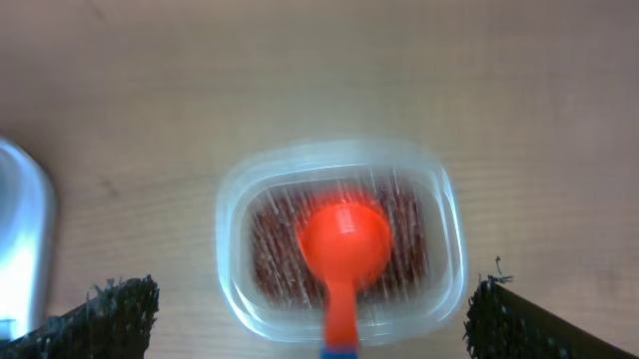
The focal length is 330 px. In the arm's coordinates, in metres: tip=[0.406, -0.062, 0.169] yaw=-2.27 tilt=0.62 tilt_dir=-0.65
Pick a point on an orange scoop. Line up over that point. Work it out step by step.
Orange scoop: at (344, 239)
Going straight down, the gripper lands at: (324, 265)
Gap right in the picture ≈ 0.014 m
Gap up in the picture ≈ 0.017 m
Picture right, in the arm's axes = (cos(yaw), sin(yaw)) = (cos(-2.27), sin(-2.27)) = (-0.644, -0.765)
Picture up, in the arm's axes = (-sin(yaw), cos(yaw)) = (0.765, -0.644)
Move = gap right × picture right + gap up × picture up = 0.014 × (-0.644, -0.765) + 0.017 × (0.765, -0.644) = (0.004, -0.022) m
Goal = tip + move = (0.406, -0.062) + (0.004, -0.022) = (0.410, -0.084) m
Distance to move = √(0.004² + (-0.022)²) = 0.022 m
Lined up before the move (within 0.02 m)? 0.022 ≥ 0.02, so no
